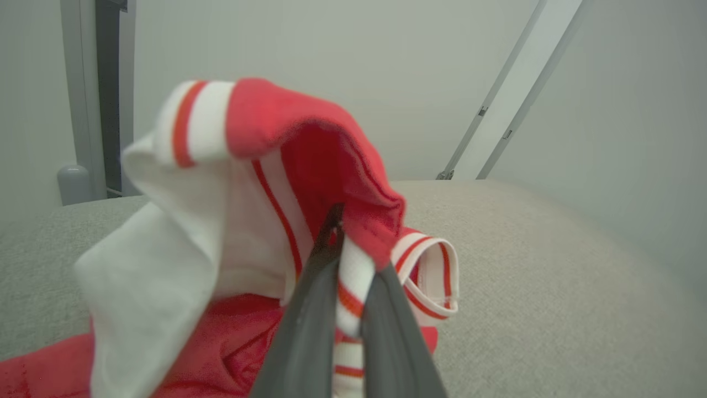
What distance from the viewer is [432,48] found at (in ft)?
2.34

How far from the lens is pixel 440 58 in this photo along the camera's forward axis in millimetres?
757

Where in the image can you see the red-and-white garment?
[237,221]

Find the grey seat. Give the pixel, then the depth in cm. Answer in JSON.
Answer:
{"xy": [525, 276], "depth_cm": 29.9}

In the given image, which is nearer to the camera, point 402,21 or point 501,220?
point 501,220

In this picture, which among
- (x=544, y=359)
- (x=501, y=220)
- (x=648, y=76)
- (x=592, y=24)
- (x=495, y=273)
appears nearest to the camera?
(x=544, y=359)

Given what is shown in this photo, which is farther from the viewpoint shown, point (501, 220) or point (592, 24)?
point (592, 24)

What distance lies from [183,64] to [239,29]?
105 mm

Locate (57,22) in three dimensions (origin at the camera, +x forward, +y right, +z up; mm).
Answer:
(299, -353, 211)

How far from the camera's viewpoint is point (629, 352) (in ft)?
0.78

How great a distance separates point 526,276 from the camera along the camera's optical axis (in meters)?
0.30

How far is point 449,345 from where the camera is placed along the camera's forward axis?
188 mm

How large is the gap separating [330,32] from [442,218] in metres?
0.42

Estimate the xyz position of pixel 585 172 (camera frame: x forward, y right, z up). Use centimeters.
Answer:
(69.0, 61.7, 6.6)

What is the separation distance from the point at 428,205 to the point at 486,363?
237 mm

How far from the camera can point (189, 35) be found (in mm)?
394

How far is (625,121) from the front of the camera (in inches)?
24.50

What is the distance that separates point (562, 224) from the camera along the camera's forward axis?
20.07 inches

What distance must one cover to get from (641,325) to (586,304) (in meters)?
0.07
